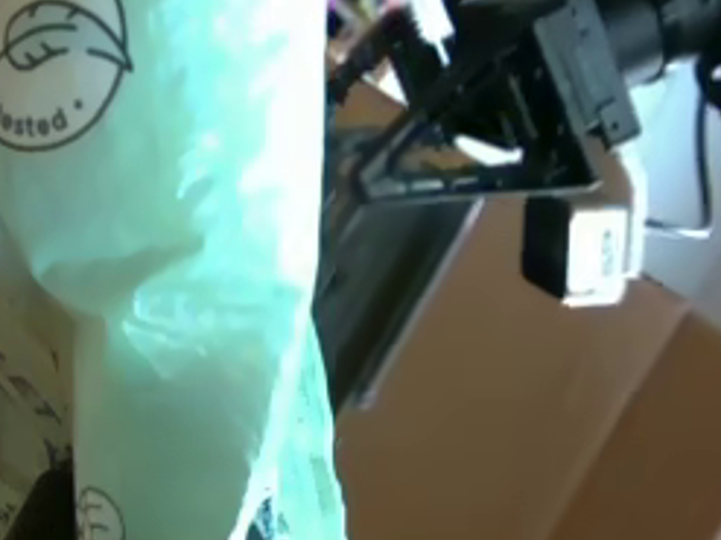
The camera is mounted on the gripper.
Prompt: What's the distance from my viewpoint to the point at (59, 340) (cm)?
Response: ~7.4 cm

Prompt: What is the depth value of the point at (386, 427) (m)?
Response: ~0.971 m

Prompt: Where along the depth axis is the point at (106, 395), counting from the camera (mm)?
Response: ~66 mm

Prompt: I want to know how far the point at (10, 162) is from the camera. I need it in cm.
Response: ~7.0 cm

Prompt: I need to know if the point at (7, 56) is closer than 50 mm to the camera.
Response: no

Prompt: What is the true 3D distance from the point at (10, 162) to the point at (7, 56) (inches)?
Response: ~0.3 in

